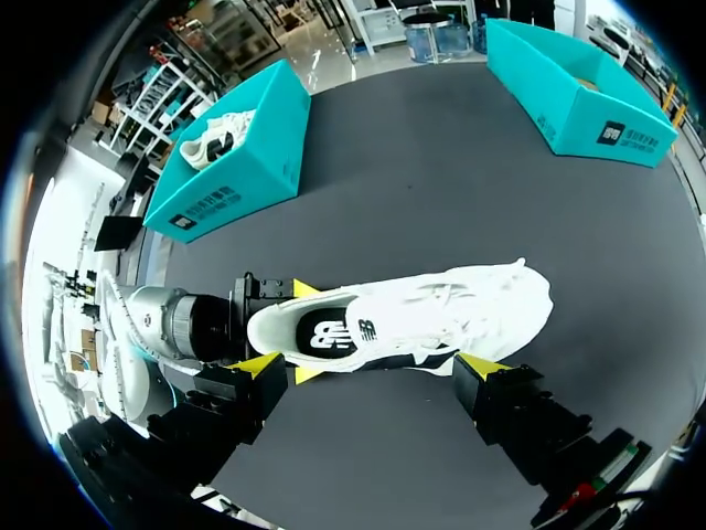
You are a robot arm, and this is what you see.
Prompt: Quick one: depth of the dark insole at x=332, y=331? Answer in a sentence.
Response: The distance between the lens and the dark insole at x=332, y=331 is 24.2 centimeters.

Prompt: How far from the camera would you say the spot at pixel x=386, y=105 is? Tell me briefly.
Response: The depth of the spot at pixel x=386, y=105 is 35.5 centimeters.

Prompt: does the camera sit more than 11 centimeters from the spot at pixel x=502, y=328
Yes or no?
Response: Yes

Prompt: Identify whichever of the spot at pixel x=335, y=189 and the spot at pixel x=420, y=267 lies farther from the camera. Answer in a sentence.
Response: Of the spot at pixel x=335, y=189 and the spot at pixel x=420, y=267, the more remote from the camera is the spot at pixel x=335, y=189.

Prompt: Give me the range from the camera to the spot at pixel x=549, y=381. Answer in a sentence.
Response: The range from the camera to the spot at pixel x=549, y=381 is 19.1 centimeters.

Prompt: Okay, the spot at pixel x=269, y=137 versus the spot at pixel x=279, y=313: which one's closer to the camera? Answer in a sentence.
Response: Checking the spot at pixel x=269, y=137 against the spot at pixel x=279, y=313, the one with less depth is the spot at pixel x=279, y=313.

Prompt: I need the actual distance from the dark insole at x=332, y=331 to the spot at pixel x=269, y=137, not the on-screen one. Answer in a sentence.
Response: As the crow flies, the dark insole at x=332, y=331 to the spot at pixel x=269, y=137 is 28.7 centimeters.

